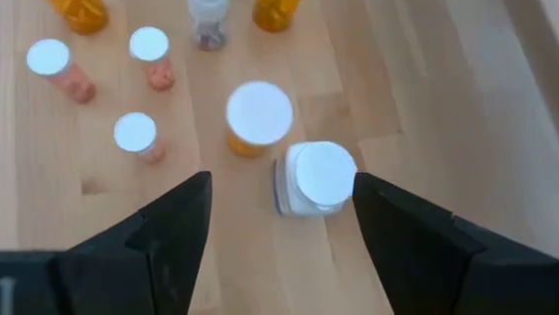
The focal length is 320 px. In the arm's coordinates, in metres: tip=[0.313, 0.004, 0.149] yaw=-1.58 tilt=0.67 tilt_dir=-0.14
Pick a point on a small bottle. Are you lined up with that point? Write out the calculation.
Small bottle: pixel (50, 63)
Going straight down, the gripper lands at: (243, 219)
Offset right in the picture ≈ -0.135 m
Offset up in the picture ≈ 0.095 m
Picture right, in the arm's axes = (cos(yaw), sin(yaw)) = (cos(-1.58), sin(-1.58)) = (-0.009, -1.000)
Picture up, in the arm's axes = (-sin(yaw), cos(yaw)) = (1.000, -0.009)
Move = offset right · picture right + offset up · picture up = -0.135 · (-0.009, -1.000) + 0.095 · (1.000, -0.009) = (0.096, 0.134) m
Goal = tip + move = (0.313, 0.004) + (0.096, 0.134) = (0.409, 0.138) m
Length of the move = √(0.096² + 0.134²) = 0.165 m
Lined up (within 0.02 m)? 0.165 ≥ 0.02, so no
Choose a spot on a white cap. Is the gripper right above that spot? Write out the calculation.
White cap: pixel (259, 106)
Going straight down, the gripper lands at: (243, 219)
Offset right in the picture ≈ 0.004 m
Offset up in the picture ≈ 0.071 m
Picture right, in the arm's axes = (cos(yaw), sin(yaw)) = (cos(-1.58), sin(-1.58)) = (-0.009, -1.000)
Picture up, in the arm's axes = (-sin(yaw), cos(yaw)) = (1.000, -0.009)
Move = offset right · picture right + offset up · picture up = 0.004 · (-0.009, -1.000) + 0.071 · (1.000, -0.009) = (0.071, -0.005) m
Goal = tip + move = (0.313, 0.004) + (0.071, -0.005) = (0.384, -0.001) m
Length of the move = √(0.071² + (-0.005)²) = 0.071 m
Lined up (within 0.02 m)? 0.071 ≥ 0.02, so no
